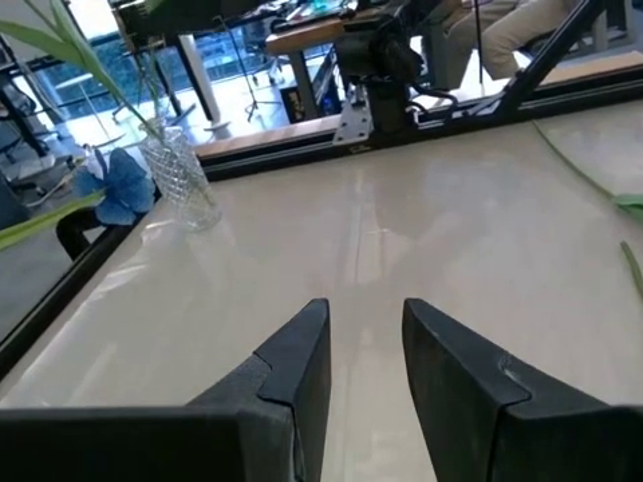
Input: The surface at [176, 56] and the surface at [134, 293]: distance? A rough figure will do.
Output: 3.78 m
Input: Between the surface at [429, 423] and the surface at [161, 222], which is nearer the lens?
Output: The surface at [429, 423]
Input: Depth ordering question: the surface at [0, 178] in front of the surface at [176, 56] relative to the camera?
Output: Yes
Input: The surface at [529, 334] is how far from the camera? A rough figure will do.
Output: 0.28 m
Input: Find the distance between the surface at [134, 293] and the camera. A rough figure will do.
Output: 0.45 m
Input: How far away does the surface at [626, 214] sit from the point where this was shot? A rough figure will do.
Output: 0.35 m
